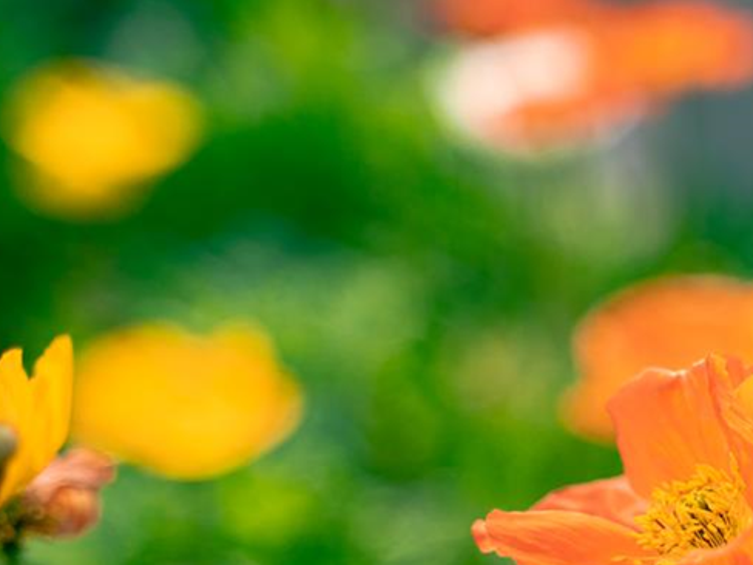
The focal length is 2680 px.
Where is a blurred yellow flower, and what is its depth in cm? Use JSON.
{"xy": [185, 399], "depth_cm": 80.2}
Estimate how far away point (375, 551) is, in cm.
84.9
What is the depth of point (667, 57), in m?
0.858
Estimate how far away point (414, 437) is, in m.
0.975
